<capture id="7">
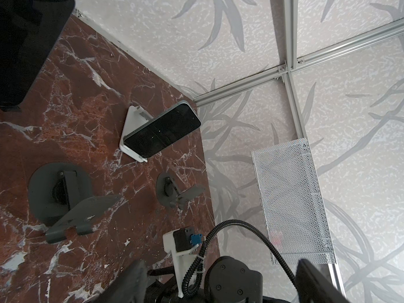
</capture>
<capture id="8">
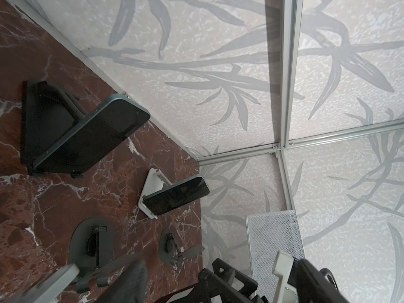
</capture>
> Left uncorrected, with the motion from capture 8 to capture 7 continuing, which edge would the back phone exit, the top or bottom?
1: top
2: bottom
1
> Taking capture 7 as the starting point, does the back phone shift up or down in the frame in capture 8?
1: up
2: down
2
